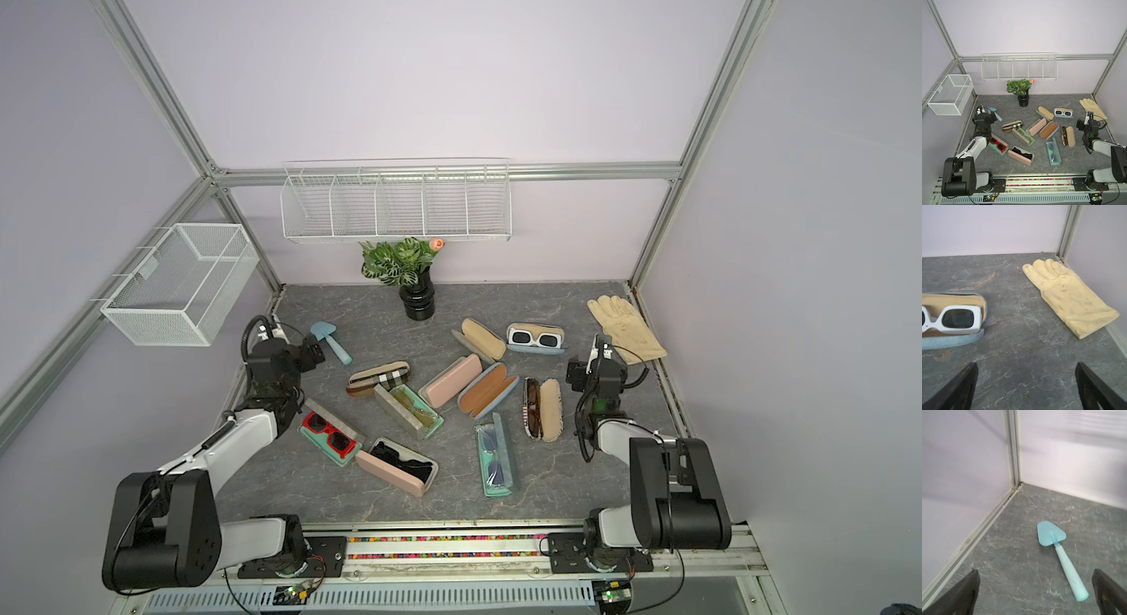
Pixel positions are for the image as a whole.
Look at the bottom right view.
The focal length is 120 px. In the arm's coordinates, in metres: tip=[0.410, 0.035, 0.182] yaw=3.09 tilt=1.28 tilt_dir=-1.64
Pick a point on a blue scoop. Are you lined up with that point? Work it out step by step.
Blue scoop: pixel (1059, 550)
Spot straight below the gripper: (1029, 612)
Error right in the picture ≈ 0.069 m
Error up in the picture ≈ 0.102 m
Picture right, in the arm's axes = (cos(yaw), sin(yaw)) = (cos(3.09), sin(3.09)) = (-0.999, 0.052)
Picture up, in the arm's axes = (-sin(yaw), cos(yaw)) = (-0.052, -0.999)
Move = error right · picture right + error up · picture up = 0.069 · (-0.999, 0.052) + 0.102 · (-0.052, -0.999) = (-0.074, -0.098) m
Goal = tip + move = (0.410, 0.035) + (-0.074, -0.098) = (0.336, -0.063) m
Length of the move = √((-0.074)² + (-0.098)²) = 0.123 m
Lined up (within 0.02 m)? 0.123 ≥ 0.02, so no
